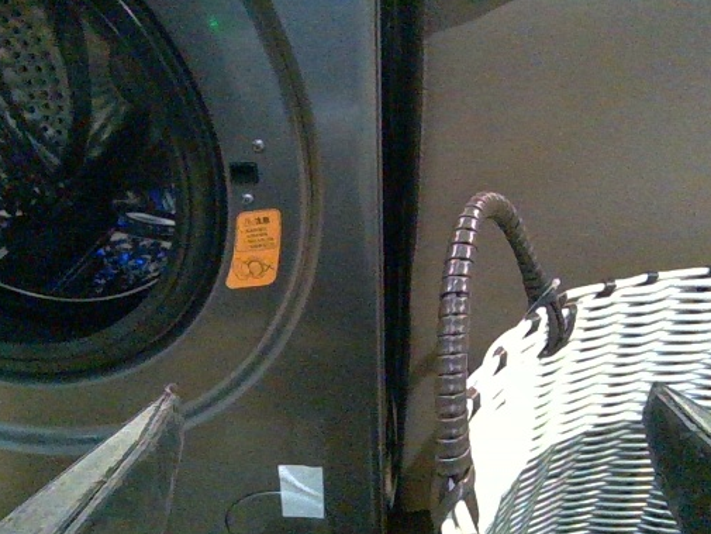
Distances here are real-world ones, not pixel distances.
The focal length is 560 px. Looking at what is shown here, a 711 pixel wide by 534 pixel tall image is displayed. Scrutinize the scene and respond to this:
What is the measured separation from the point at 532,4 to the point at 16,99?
0.525 metres

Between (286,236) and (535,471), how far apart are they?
23.0 centimetres

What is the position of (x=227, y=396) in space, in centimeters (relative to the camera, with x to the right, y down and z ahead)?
(-10.6, 10.7, 46.1)

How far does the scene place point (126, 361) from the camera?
1.513 ft

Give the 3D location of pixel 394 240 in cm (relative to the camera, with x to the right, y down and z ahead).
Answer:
(2.9, -2.0, 41.6)

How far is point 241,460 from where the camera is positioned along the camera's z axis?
0.500 metres

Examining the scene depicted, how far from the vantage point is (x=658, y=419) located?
0.299 ft

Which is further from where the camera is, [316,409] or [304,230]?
[316,409]

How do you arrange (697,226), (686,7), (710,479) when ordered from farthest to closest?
1. (697,226)
2. (686,7)
3. (710,479)

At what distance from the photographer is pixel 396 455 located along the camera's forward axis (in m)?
0.530

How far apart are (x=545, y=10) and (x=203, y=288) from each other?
0.291 meters

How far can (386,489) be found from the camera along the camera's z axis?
1.768ft

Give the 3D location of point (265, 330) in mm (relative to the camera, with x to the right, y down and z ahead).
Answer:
(-69, 48, 426)

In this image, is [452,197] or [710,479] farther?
[452,197]

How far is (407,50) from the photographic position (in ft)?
1.131

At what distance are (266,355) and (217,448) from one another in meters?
0.120

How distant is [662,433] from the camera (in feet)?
0.292

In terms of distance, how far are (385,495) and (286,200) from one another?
31.8 cm

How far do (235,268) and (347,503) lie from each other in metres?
0.268

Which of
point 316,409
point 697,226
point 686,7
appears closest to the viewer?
point 686,7

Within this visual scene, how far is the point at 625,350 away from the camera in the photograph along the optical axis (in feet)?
1.146

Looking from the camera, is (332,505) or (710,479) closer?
(710,479)

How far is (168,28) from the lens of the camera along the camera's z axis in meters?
0.321
